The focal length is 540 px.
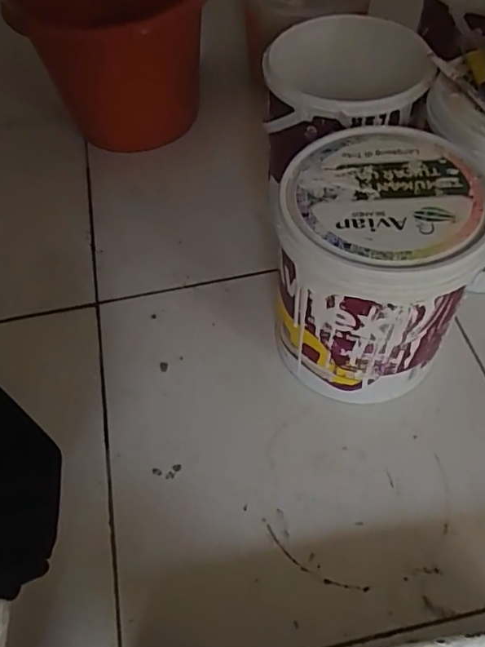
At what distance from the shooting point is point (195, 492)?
514 mm

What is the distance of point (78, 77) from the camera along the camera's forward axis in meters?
0.758

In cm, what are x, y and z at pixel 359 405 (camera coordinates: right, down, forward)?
(11.9, 8.3, 55.3)

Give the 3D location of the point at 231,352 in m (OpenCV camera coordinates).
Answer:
(-0.012, 0.033, 0.605)

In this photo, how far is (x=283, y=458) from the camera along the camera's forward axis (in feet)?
1.730

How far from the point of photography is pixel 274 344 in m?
0.607

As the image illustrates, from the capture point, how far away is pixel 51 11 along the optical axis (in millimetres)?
736

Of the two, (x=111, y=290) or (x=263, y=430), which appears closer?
(x=263, y=430)

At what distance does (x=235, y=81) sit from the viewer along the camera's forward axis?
919 millimetres

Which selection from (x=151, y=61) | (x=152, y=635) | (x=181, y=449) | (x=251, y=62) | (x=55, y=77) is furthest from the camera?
(x=251, y=62)

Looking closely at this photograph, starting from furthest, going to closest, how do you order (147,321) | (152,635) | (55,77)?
(55,77) > (147,321) > (152,635)

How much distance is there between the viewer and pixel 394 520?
490 mm

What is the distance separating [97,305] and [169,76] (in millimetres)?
309

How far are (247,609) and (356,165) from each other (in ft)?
1.267

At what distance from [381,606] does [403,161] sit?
0.373m

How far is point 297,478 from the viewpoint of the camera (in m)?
0.515

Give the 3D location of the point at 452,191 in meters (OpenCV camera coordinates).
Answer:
(0.169, -0.106, 0.439)

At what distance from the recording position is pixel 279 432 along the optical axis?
0.545 metres

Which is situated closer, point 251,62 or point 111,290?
point 111,290

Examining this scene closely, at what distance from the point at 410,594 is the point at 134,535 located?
245mm

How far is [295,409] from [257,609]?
0.623 ft

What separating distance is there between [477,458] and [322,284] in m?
0.243

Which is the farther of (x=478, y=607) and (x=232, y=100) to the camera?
(x=232, y=100)
